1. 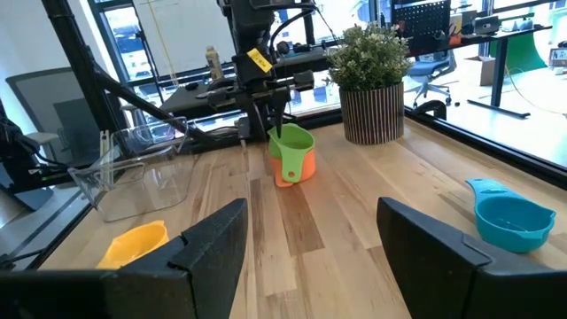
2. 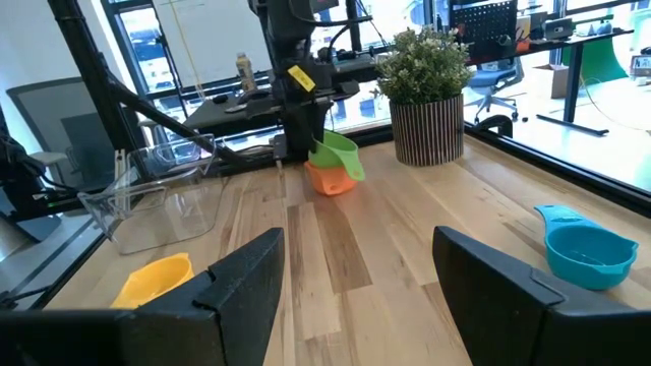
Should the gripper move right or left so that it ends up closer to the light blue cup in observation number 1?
right
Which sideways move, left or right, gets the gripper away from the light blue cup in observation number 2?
left
